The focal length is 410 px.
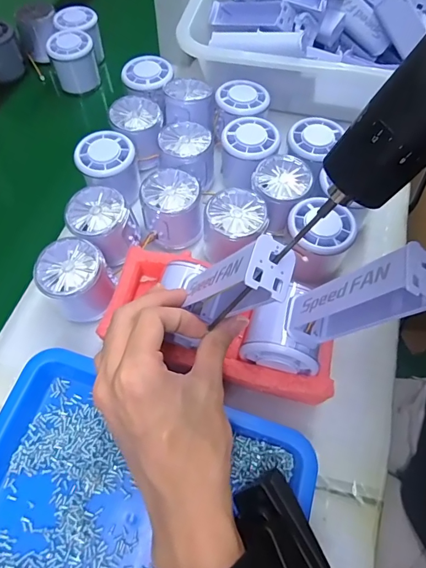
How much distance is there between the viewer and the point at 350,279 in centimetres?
25.7

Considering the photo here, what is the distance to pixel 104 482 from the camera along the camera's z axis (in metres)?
0.297

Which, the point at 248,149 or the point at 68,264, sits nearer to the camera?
the point at 68,264

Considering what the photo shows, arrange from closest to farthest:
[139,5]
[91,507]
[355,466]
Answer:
1. [91,507]
2. [355,466]
3. [139,5]

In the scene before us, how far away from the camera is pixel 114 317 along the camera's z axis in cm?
25.9

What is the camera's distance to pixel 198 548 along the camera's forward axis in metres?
0.219

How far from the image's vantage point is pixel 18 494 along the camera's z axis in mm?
290

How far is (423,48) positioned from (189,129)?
30.0 centimetres

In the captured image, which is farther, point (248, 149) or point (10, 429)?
point (248, 149)

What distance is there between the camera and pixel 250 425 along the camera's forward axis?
301 mm

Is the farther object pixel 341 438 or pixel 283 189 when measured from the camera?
pixel 283 189

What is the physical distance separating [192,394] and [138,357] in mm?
41

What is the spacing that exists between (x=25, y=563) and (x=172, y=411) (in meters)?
0.155

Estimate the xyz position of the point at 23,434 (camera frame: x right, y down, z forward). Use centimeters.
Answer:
(-13.9, 11.0, 30.5)

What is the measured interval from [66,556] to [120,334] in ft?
0.505

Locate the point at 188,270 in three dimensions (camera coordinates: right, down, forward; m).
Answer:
(-0.019, -0.011, 0.315)

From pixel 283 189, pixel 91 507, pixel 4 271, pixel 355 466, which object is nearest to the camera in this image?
pixel 91 507

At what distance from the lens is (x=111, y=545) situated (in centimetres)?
28.3

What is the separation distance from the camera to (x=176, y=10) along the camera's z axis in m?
0.494

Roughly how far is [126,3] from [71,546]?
91.4 centimetres

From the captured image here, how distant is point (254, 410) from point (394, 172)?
0.748 feet

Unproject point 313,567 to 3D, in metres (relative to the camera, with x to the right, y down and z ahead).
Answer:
(0.055, 0.157, 0.240)

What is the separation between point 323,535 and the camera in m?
0.296
